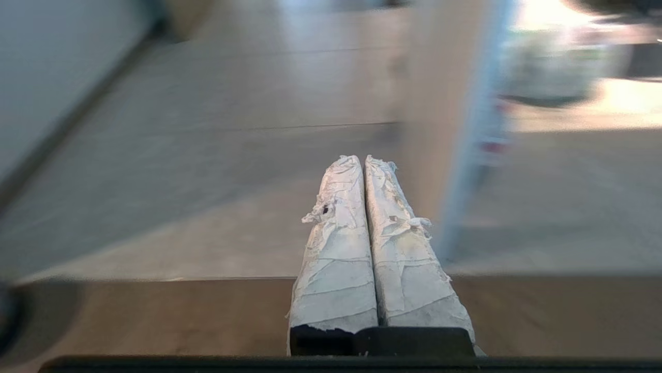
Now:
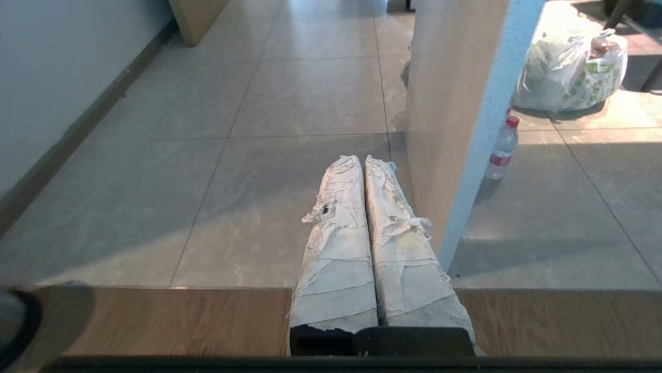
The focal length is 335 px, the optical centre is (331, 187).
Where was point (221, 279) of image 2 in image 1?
[214, 270]
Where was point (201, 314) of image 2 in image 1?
[194, 305]
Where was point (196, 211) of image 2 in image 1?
[188, 203]
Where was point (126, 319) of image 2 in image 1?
[116, 313]
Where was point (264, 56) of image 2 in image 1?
[254, 50]
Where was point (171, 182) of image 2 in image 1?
[162, 175]
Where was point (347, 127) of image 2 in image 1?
[339, 118]
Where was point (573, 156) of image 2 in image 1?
[565, 143]
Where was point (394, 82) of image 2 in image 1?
[387, 74]
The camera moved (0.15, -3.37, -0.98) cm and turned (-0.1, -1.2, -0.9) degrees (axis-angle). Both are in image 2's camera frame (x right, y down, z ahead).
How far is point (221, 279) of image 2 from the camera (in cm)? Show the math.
In image 1: (214, 270)
Lens distortion: small
Corrected for the turn = (214, 270) rotated by (0.1, 1.2, 0.9) degrees = (221, 267)
Disparity in y = 267 − 279 = -12 px
Pixels from centre = 267 − 187 = 80 px
Depth = (focal length × move down − pixels from centre × move ahead) / disparity = (335 × (-3.37) − 80 × (-0.98)) / (-12) = (-1128.95 − (-78.4)) / (-12) = -1050.55 / (-12) = 87.5 cm
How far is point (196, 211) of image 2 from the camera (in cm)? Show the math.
In image 1: (188, 203)
Lens distortion: small
Corrected for the turn = (188, 203) rotated by (0.1, 1.2, 0.9) degrees = (196, 200)
Disparity in y = 200 − 211 = -11 px
Pixels from centre = 200 − 187 = 13 px
Depth = (focal length × move down − pixels from centre × move ahead) / disparity = (335 × (-3.37) − 13 × (-0.98)) / (-11) = (-1128.95 − (-12.74)) / (-11) = -1116.21 / (-11) = 101.5 cm
